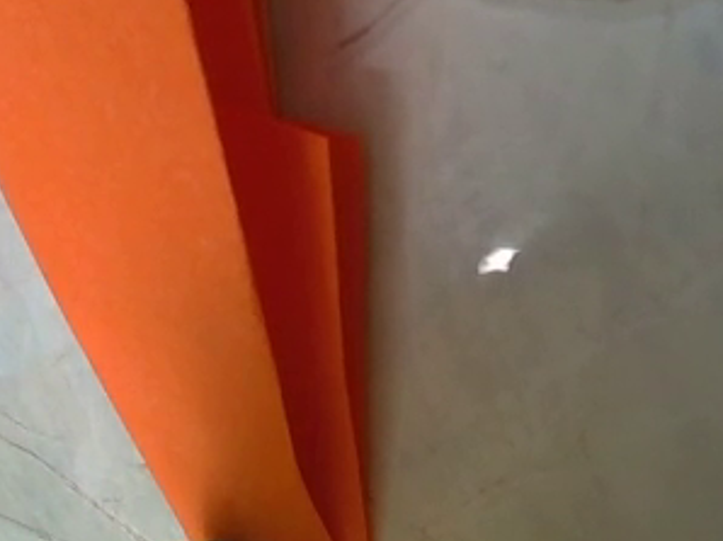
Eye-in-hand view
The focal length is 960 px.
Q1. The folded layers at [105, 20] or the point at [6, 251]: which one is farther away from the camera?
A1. The point at [6, 251].

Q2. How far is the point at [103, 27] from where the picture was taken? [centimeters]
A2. 6.9 centimeters.

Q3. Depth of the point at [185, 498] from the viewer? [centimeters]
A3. 9.1 centimeters.

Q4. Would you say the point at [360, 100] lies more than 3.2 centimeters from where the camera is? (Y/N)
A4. Y.

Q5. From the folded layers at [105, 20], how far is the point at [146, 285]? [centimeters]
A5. 2.3 centimeters.

